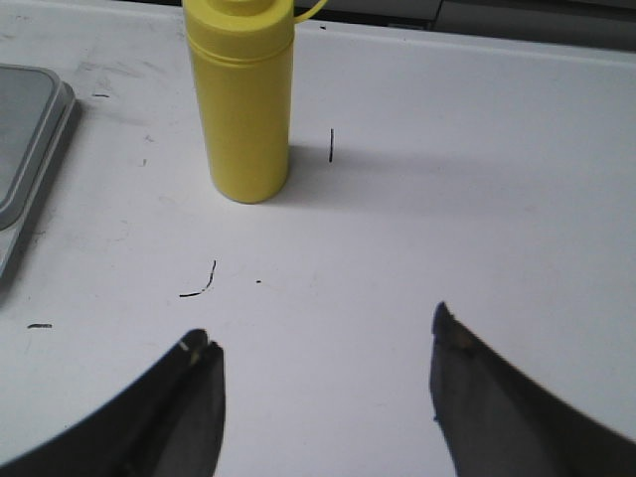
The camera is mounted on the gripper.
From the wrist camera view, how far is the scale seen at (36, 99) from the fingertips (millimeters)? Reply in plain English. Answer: The gap between the jaw tips and the scale seen at (36, 99) is about 368 mm.
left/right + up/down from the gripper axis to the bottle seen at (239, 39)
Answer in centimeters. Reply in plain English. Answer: To line the gripper up with the bottle seen at (239, 39) in its own frame, it should move 4 cm to the left and 7 cm up.
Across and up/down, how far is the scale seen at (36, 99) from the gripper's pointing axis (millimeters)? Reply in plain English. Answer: The sideways and vertical offset from the gripper's axis to the scale seen at (36, 99) is 221 mm to the left and 29 mm up.
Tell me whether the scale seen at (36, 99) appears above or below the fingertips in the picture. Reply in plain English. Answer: The scale seen at (36, 99) appears above the fingertips in the picture.
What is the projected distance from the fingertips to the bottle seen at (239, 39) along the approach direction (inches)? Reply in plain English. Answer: Ignoring sideways offset, the bottle seen at (239, 39) is ahead of the fingertips along the gripper's pointing direction by 7 in.
